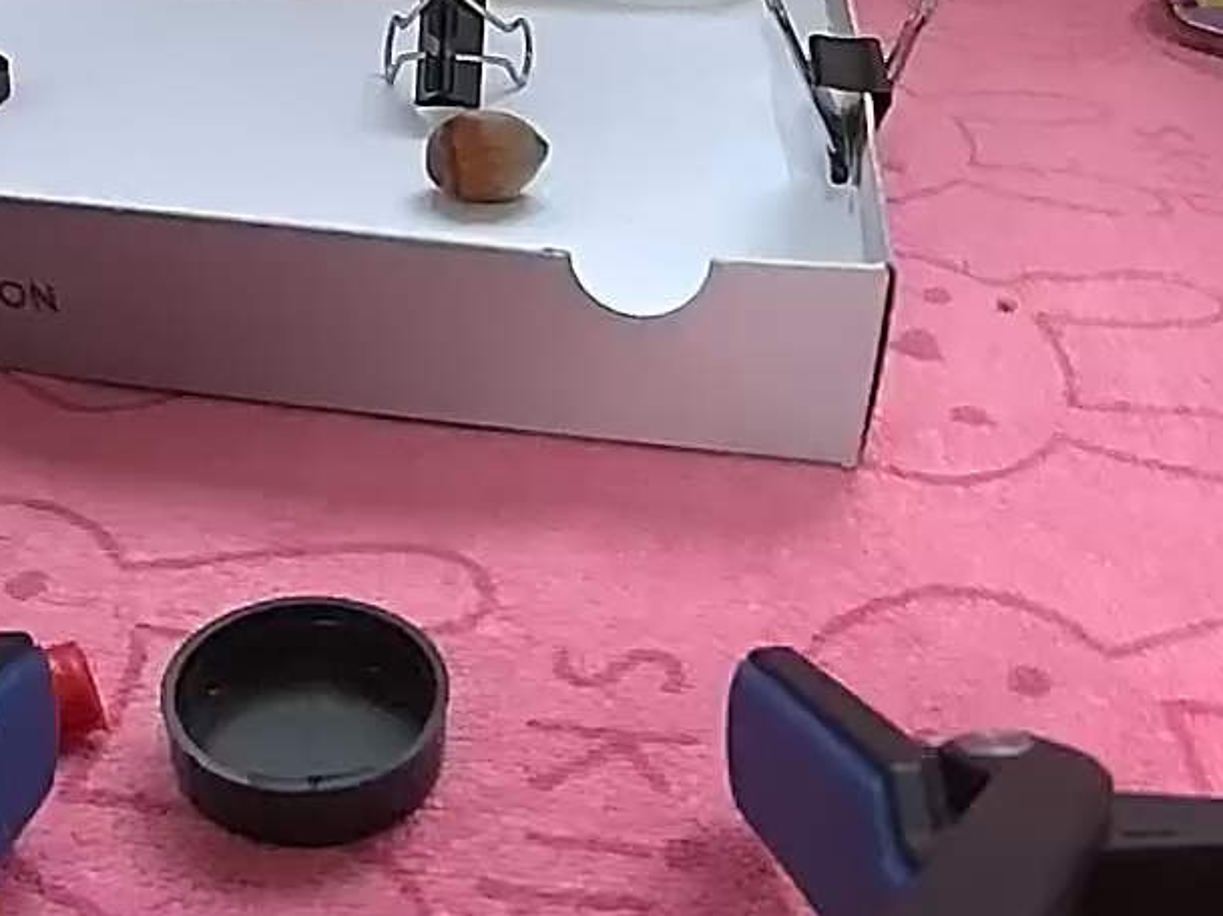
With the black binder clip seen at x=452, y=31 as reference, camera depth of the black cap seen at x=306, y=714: closer.
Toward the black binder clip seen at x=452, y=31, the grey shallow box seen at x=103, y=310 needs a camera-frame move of 2.4 inches right, 2.5 inches up and 4.0 inches forward.
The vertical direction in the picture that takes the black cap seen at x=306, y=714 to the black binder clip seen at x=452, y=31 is up.
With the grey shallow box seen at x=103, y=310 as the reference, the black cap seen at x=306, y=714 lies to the right in the picture.
